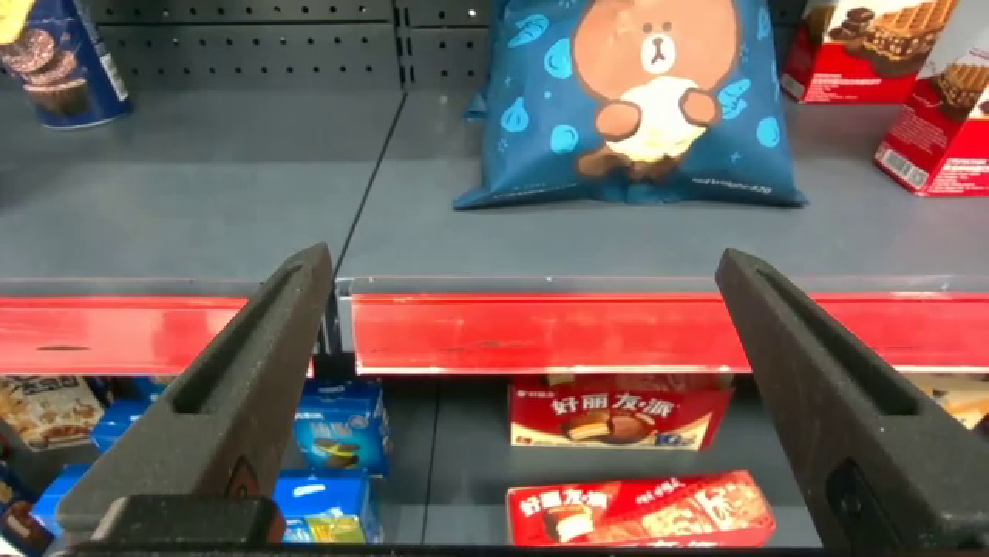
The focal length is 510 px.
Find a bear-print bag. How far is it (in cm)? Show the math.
Location: (634, 118)
Edge pixels: (487, 104), (779, 103)
Apparent size = √((779 − 487)² + (104 − 103)²) = 292 px
Real size ≈ 16.6 cm
Depth = focal length × real size ÷ apparent size = 510 × 16.6 ÷ 292 = 29.0 cm
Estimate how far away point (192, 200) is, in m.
0.327
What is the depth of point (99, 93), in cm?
41.8
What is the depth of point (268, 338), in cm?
9.3
